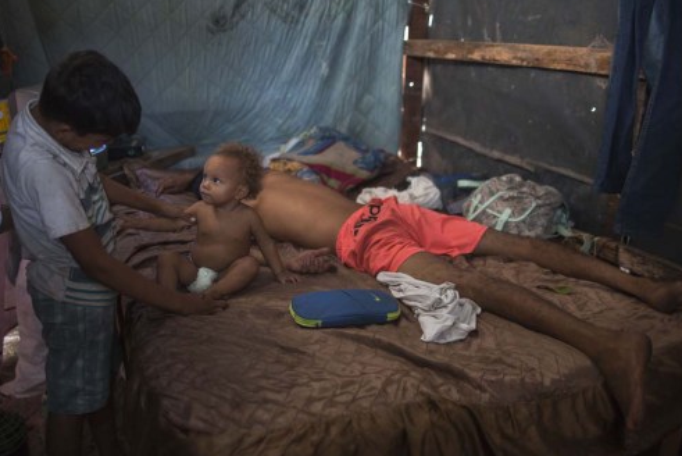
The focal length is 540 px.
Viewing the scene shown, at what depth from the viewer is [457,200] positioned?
3.42m

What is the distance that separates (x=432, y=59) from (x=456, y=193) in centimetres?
128

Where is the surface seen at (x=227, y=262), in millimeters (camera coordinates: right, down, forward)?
(-515, 152, 2453)

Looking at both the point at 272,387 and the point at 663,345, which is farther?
the point at 663,345

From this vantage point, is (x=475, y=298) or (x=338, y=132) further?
(x=338, y=132)

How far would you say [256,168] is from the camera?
2634 millimetres

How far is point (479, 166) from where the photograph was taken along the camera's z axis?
378 centimetres

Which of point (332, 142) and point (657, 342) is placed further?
point (332, 142)

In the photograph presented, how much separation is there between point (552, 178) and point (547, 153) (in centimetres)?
15

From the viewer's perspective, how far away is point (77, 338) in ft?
5.84

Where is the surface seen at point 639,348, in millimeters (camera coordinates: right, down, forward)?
(925, 371, 1718)

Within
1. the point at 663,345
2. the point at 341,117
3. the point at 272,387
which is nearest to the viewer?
the point at 272,387

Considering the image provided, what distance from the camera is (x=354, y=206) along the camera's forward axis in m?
2.82

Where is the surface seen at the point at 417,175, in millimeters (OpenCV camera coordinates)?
(534, -367, 3807)

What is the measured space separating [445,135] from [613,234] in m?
1.68

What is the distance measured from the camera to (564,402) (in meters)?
1.69

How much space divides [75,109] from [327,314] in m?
1.04

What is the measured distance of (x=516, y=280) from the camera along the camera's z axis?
94.2 inches

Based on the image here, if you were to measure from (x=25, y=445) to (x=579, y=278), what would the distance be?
240 centimetres

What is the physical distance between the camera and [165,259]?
2.30 meters

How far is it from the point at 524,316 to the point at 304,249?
1.22m

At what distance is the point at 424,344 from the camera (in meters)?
1.88

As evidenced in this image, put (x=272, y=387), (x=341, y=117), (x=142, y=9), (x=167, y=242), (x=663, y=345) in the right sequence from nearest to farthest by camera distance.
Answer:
1. (x=272, y=387)
2. (x=663, y=345)
3. (x=167, y=242)
4. (x=142, y=9)
5. (x=341, y=117)
